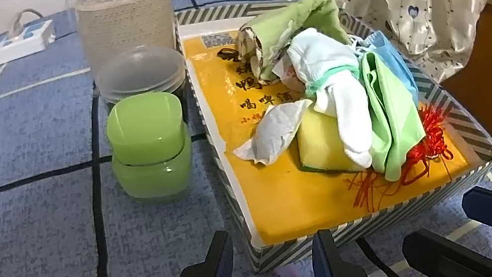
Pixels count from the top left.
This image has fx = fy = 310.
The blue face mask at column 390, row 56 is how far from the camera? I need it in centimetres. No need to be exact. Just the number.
25

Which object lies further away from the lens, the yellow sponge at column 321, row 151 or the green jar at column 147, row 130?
yellow sponge

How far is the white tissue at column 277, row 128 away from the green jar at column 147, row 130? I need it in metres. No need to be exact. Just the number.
0.09

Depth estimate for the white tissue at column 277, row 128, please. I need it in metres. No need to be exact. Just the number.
0.22

